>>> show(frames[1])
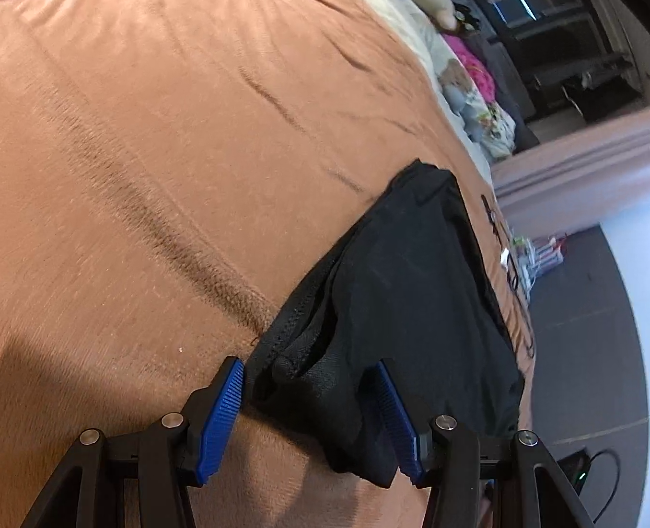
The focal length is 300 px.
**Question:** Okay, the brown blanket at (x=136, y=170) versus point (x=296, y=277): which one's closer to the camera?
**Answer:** The brown blanket at (x=136, y=170)

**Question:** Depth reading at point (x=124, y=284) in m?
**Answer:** Roughly 0.075 m

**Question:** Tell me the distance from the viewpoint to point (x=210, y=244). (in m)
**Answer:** Roughly 0.103 m

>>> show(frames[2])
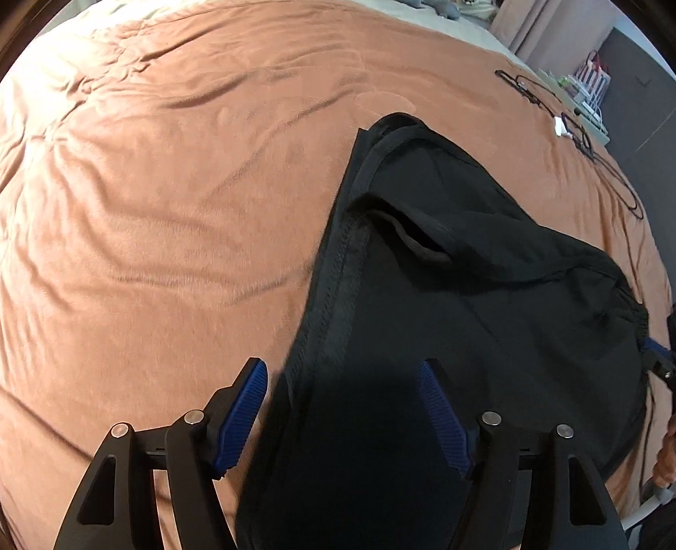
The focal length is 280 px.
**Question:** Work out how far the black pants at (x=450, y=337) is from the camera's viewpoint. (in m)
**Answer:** Roughly 0.142 m

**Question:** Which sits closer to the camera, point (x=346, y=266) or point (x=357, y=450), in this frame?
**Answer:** Point (x=357, y=450)

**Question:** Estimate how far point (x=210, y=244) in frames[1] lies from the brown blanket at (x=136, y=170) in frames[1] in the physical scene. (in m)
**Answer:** Roughly 0.040 m

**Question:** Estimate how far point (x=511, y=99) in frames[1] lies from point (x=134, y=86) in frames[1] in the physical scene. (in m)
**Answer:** Roughly 1.847 m

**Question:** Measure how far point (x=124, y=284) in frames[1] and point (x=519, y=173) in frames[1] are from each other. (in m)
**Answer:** Roughly 1.721 m

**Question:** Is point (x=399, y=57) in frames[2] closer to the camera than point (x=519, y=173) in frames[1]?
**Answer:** Yes

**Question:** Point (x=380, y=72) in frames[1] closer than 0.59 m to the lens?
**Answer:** Yes

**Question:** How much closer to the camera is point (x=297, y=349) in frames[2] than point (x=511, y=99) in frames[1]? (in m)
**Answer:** 1.118 m

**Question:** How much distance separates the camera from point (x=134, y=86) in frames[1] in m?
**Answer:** Roughly 0.093 m

